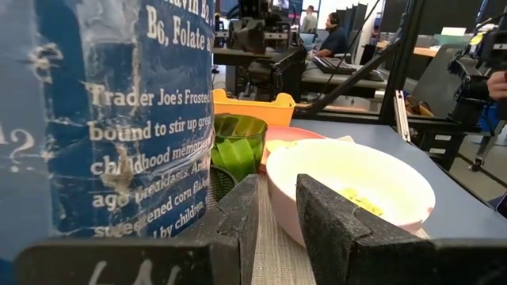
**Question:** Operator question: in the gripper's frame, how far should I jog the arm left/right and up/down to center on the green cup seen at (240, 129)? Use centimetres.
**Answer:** The gripper should go 3 centimetres to the left and 6 centimetres down.

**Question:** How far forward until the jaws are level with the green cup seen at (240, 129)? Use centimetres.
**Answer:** Roughly 28 centimetres ahead of the tips.

